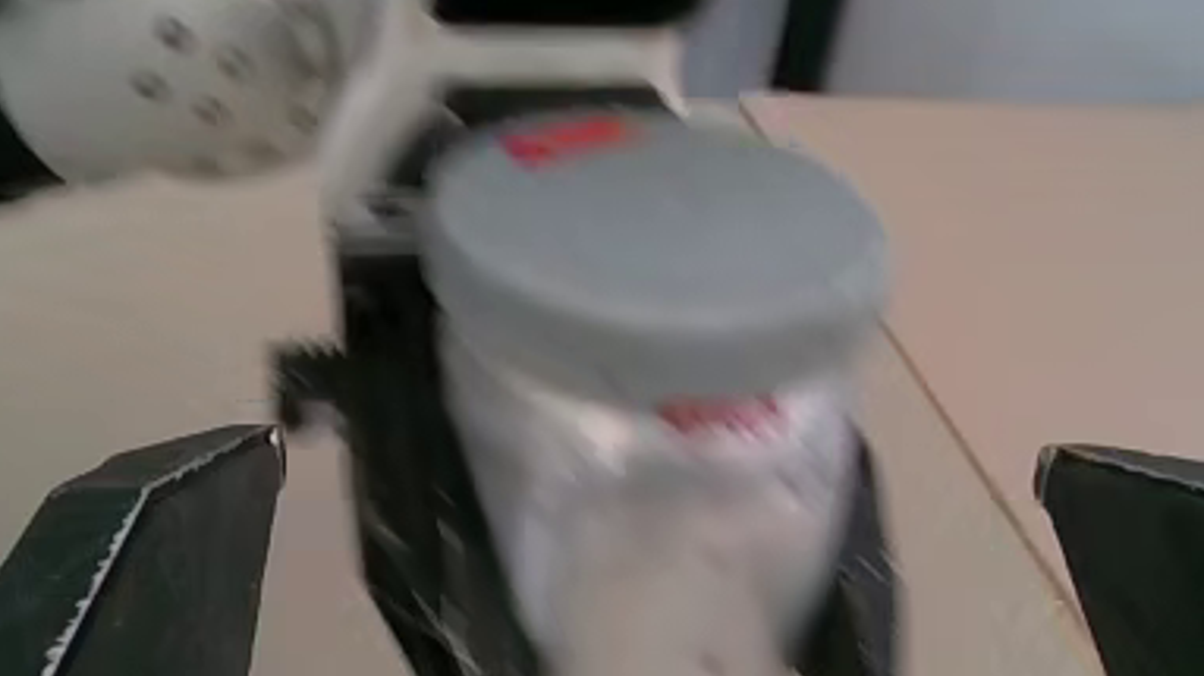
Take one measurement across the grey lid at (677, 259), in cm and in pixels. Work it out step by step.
True span ≈ 4.6 cm
Opposite edges: (425, 259), (884, 259)
Span in the image = 884 - 425 = 459 px
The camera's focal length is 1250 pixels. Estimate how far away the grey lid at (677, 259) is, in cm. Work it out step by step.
Depth = focal length * true span / span in the image = 1250 * 4.6 / 459 = 12.5 cm
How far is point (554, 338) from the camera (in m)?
0.115
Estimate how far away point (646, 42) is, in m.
0.174
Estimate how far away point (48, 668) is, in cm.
6.3
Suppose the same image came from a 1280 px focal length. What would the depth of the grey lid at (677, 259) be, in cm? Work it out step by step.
Depth = focal length * true span / span in the image = 1280 * 4.6 / 459 = 12.8 cm
